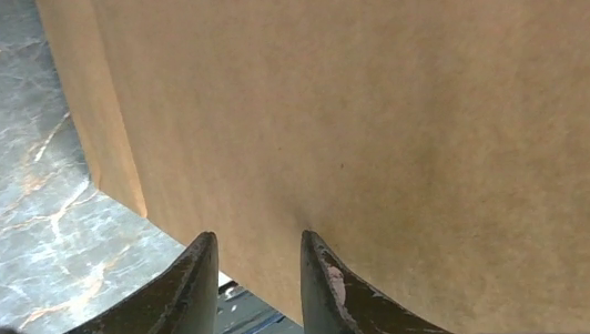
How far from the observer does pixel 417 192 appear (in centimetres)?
11.5

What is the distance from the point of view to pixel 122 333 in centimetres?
7.3

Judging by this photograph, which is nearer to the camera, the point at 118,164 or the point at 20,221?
the point at 118,164

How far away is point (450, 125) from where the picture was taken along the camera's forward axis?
0.103 metres

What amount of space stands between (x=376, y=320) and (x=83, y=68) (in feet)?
0.654

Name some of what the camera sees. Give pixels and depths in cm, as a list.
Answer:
- bag (397, 82): 10.7 cm

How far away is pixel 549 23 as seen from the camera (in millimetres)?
84

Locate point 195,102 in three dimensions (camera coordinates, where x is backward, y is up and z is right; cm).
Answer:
(-16.7, 2.2, -3.5)

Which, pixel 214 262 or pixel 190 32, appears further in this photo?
pixel 190 32

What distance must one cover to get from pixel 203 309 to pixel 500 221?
6.7 cm

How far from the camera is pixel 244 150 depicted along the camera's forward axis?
6.19 inches

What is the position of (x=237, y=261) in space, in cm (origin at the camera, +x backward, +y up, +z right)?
(-18.8, -3.7, -2.3)

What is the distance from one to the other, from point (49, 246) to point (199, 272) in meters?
0.215

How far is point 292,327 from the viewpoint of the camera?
1.574ft

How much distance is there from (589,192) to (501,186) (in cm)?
1.5

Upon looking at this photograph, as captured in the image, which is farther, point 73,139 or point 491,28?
point 73,139

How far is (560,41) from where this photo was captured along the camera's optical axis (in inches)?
3.28

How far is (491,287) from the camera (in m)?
0.110
